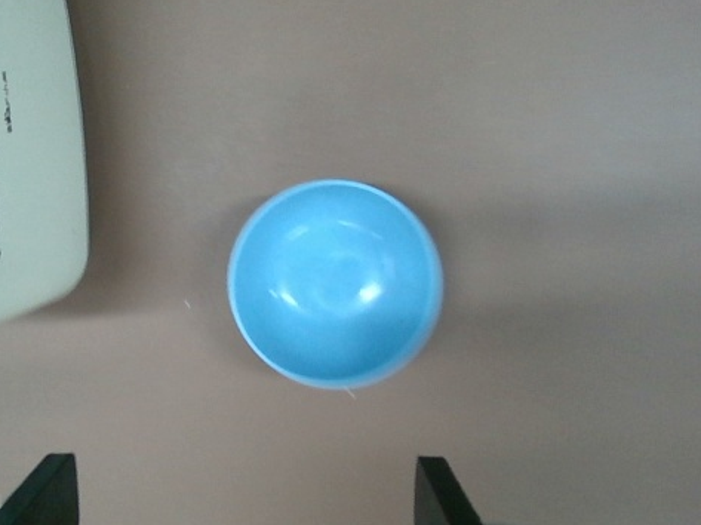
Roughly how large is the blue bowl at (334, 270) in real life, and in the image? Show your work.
Physical size ≈ 14.0 cm
Edge pixels: (228, 284), (442, 284)
Size in the image = 442 - 228 = 214 px
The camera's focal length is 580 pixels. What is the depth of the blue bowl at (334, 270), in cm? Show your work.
Distance from the camera = focal length * physical size / size in the image = 580 * 14.0 / 214 = 37.9 cm
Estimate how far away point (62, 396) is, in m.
0.445
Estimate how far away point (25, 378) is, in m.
0.445
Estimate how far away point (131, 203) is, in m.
0.423
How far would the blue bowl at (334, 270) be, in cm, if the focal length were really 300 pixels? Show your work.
Distance from the camera = focal length * physical size / size in the image = 300 * 14.0 / 214 = 19.6 cm
